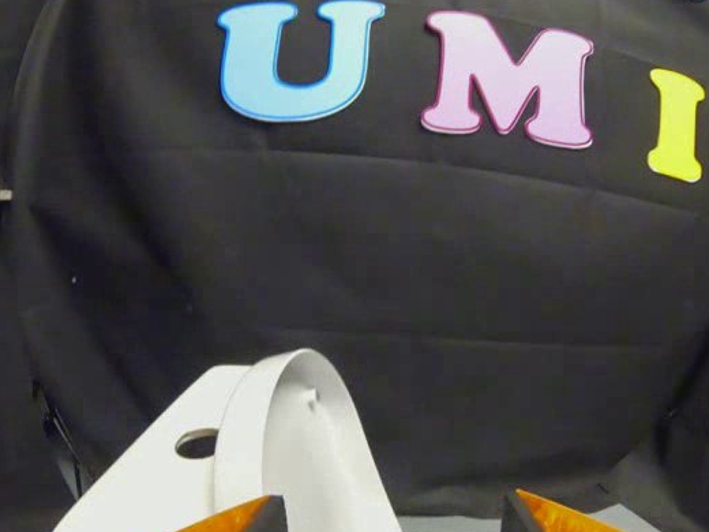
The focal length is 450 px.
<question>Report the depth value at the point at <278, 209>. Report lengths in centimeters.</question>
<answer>80.3 cm.</answer>
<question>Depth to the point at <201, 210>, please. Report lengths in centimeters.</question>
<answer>80.4 cm.</answer>
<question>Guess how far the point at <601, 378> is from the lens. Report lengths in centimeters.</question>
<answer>88.5 cm.</answer>
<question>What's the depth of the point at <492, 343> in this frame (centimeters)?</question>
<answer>85.3 cm.</answer>
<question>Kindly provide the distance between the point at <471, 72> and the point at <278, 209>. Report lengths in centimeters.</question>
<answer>46.2 cm.</answer>
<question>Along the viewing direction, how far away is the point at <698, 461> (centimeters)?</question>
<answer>80.7 cm.</answer>
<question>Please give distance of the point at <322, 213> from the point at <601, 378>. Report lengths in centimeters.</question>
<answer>74.7 cm.</answer>
